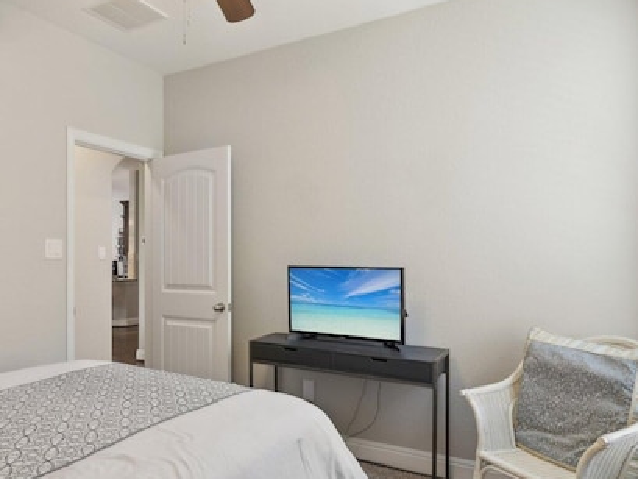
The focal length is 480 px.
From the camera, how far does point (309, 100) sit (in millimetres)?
3256

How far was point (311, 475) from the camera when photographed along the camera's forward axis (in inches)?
59.6

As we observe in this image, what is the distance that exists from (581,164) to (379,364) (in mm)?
1444

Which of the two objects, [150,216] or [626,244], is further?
[150,216]

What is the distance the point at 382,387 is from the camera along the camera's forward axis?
9.78 feet

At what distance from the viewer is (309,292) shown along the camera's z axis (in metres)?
3.01

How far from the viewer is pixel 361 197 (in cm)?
308

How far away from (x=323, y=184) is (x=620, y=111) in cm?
159

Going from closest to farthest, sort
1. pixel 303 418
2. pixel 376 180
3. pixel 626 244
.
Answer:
pixel 303 418
pixel 626 244
pixel 376 180

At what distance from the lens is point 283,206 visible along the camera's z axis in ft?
10.9

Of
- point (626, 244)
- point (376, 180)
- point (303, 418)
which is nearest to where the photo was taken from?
point (303, 418)

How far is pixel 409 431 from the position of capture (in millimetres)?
2901

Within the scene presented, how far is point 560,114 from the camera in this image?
2669mm

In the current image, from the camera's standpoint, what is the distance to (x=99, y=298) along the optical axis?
4270mm

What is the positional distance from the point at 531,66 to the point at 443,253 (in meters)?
1.08

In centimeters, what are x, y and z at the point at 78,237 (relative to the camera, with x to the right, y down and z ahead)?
(-222, -2, 415)

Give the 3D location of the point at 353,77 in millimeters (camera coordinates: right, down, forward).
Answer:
(201, -1027, 3141)

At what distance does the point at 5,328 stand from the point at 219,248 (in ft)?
4.61

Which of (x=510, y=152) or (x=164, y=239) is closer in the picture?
(x=510, y=152)

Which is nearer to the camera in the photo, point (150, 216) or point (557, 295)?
point (557, 295)

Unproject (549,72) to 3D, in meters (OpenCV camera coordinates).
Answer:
(1.18, -0.86, 2.70)

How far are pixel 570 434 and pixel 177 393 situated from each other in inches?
66.9

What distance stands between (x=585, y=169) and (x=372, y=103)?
48.2 inches
